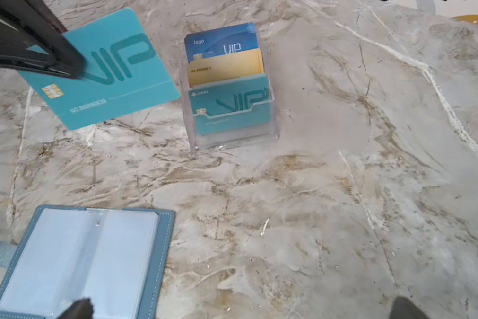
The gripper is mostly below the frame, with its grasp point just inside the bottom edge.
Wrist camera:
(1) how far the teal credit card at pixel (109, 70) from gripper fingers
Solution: 5.6 in.
